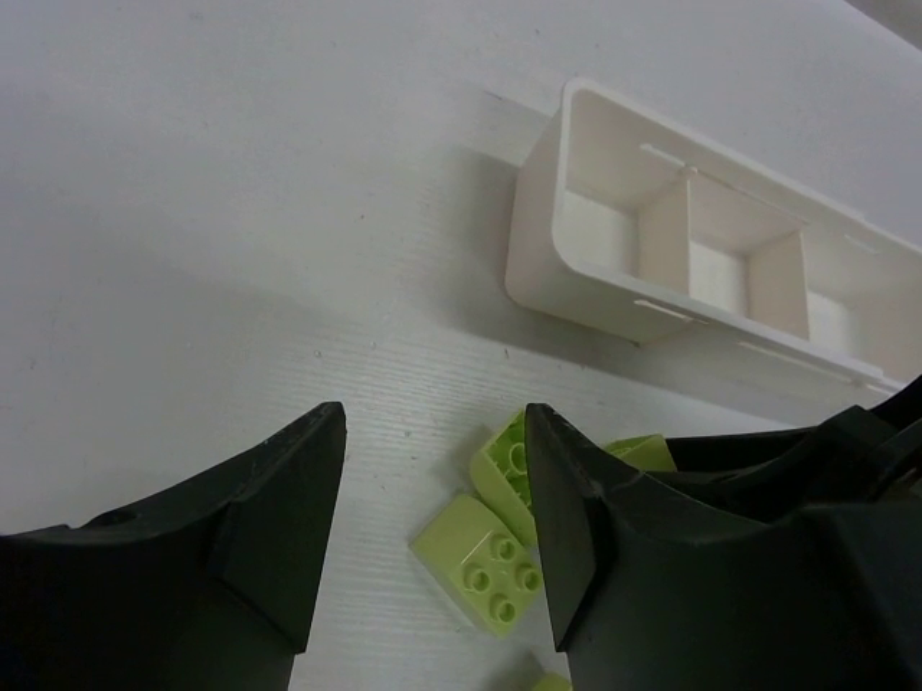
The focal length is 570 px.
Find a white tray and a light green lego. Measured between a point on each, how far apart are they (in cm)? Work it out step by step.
White tray: pixel (654, 238), depth ≈ 30.7 cm
Light green lego: pixel (491, 576), depth ≈ 21.9 cm
Offset across the image ≈ 17.7 cm
Depth offset = 30.7 - 21.9 = 8.8 cm
Straight-line distance = √(offset across the image² + depth offset²) = √(17.7² + 8.8²) = 19.8 cm
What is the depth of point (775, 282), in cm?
33.2
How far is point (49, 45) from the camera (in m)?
0.223
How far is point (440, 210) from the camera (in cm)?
27.7
